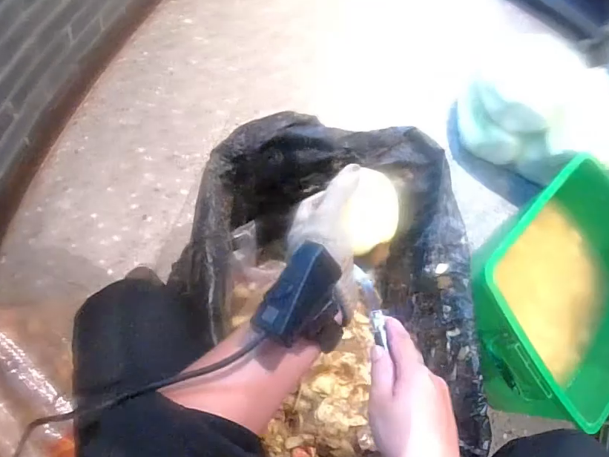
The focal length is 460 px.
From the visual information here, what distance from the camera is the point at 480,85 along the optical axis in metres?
1.086

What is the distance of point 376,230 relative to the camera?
1.321 feet

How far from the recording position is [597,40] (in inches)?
52.13

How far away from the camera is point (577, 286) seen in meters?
0.914

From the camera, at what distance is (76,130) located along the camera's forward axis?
2.925 ft

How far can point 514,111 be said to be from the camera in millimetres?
937

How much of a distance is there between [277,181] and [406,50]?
0.745 meters

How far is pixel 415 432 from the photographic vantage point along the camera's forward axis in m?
0.291

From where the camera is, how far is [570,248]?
0.929m

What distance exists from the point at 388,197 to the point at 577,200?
0.738 meters

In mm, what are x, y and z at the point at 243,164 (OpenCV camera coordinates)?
(-84, -88, 618)

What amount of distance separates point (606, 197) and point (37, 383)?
1092mm

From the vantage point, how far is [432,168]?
672mm

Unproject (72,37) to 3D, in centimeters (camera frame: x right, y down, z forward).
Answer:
(-45.6, -39.0, 75.4)

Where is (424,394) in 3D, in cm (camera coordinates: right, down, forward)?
(8.7, 12.0, 30.9)

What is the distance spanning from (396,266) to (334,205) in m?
0.455

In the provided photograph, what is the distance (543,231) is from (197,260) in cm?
78.1
